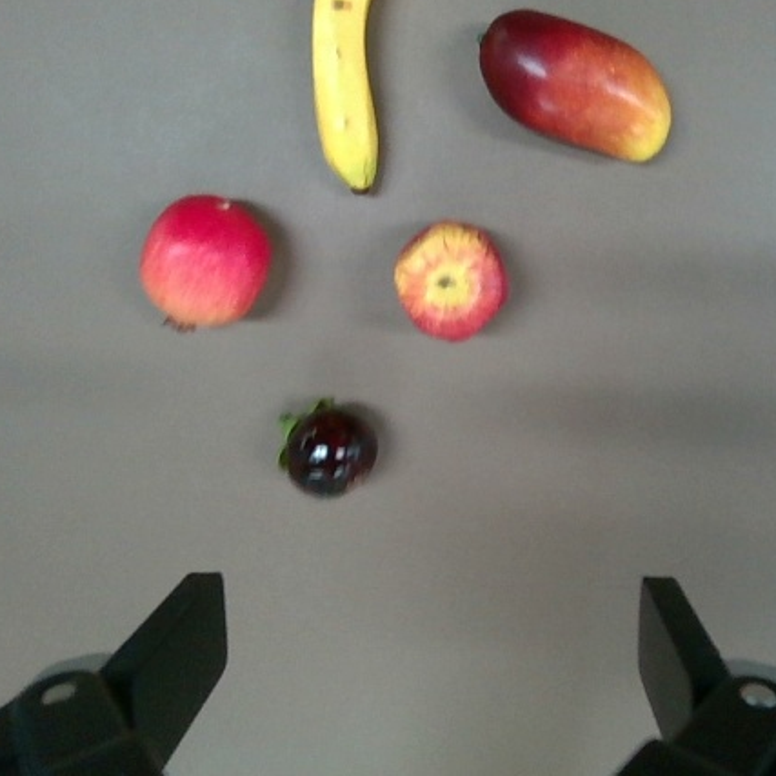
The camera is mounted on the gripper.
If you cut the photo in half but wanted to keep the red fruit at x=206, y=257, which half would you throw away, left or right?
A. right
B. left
A
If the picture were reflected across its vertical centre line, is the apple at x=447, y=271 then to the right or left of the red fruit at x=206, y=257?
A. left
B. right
A
